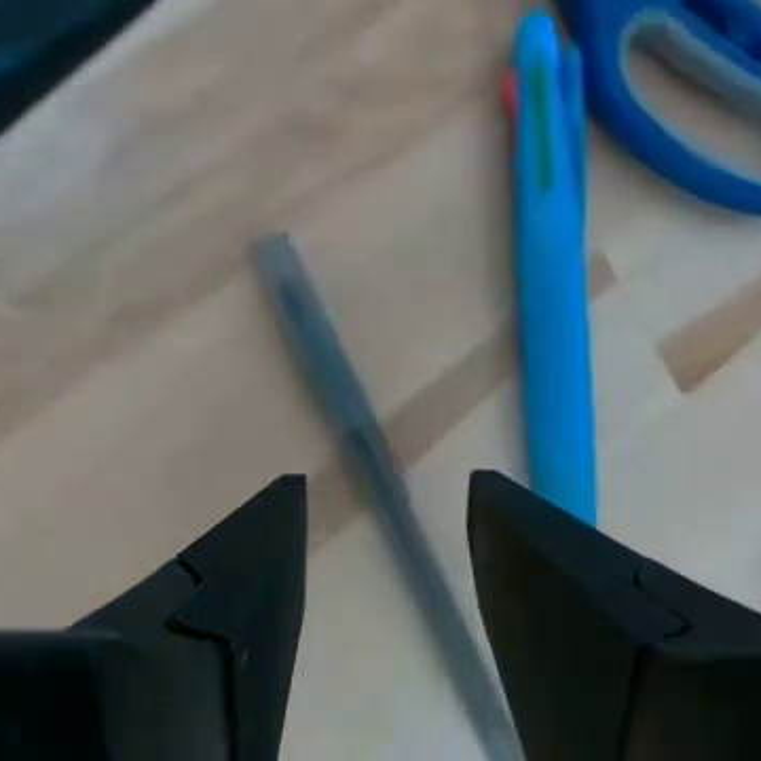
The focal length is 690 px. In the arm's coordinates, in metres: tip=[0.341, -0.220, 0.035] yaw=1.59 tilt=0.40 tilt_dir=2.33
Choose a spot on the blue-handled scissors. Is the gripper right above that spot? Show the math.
Blue-handled scissors: pixel (728, 96)
Going straight down, the gripper lands at: (323, 462)
Gap right in the picture ≈ 0.097 m
Gap up in the picture ≈ 0.083 m
Picture right, in the arm's axes = (cos(yaw), sin(yaw)) = (cos(1.59), sin(1.59)) = (-0.019, 1.000)
Picture up, in the arm's axes = (-sin(yaw), cos(yaw)) = (-1.000, -0.019)
Move = gap right * picture right + gap up * picture up = 0.097 * (-0.019, 1.000) + 0.083 * (-1.000, -0.019) = (-0.085, 0.095) m
Goal = tip + move = (0.341, -0.220) + (-0.085, 0.095) = (0.256, -0.125) m
Length of the move = sqrt((-0.085)^2 + 0.095^2) = 0.127 m
Lined up (within 0.02 m)? 0.127 >= 0.02, so no
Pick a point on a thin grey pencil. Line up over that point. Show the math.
Thin grey pencil: pixel (368, 453)
Going straight down, the gripper lands at: (323, 462)
Gap right in the picture ≈ 0.010 m
Gap up in the picture ≈ 0.002 m
Picture right, in the arm's axes = (cos(yaw), sin(yaw)) = (cos(1.59), sin(1.59)) = (-0.019, 1.000)
Picture up, in the arm's axes = (-sin(yaw), cos(yaw)) = (-1.000, -0.019)
Move = gap right * picture right + gap up * picture up = 0.010 * (-0.019, 1.000) + 0.002 * (-1.000, -0.019) = (-0.002, 0.010) m
Goal = tip + move = (0.341, -0.220) + (-0.002, 0.010) = (0.339, -0.210) m
Length of the move = sqrt((-0.002)^2 + 0.010^2) = 0.010 m
Lined up already (within 0.02 m)? 0.010 < 0.02, so yes
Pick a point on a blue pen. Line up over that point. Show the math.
Blue pen: pixel (557, 277)
Going straight down, the gripper lands at: (323, 462)
Gap right in the picture ≈ 0.048 m
Gap up in the picture ≈ 0.039 m
Picture right, in the arm's axes = (cos(yaw), sin(yaw)) = (cos(1.59), sin(1.59)) = (-0.019, 1.000)
Picture up, in the arm's axes = (-sin(yaw), cos(yaw)) = (-1.000, -0.019)
Move = gap right * picture right + gap up * picture up = 0.048 * (-0.019, 1.000) + 0.039 * (-1.000, -0.019) = (-0.040, 0.047) m
Goal = tip + move = (0.341, -0.220) + (-0.040, 0.047) = (0.301, -0.173) m
Length of the move = sqrt((-0.040)^2 + 0.047^2) = 0.062 m
Lined up already (within 0.02 m)? 0.062 >= 0.02, so no
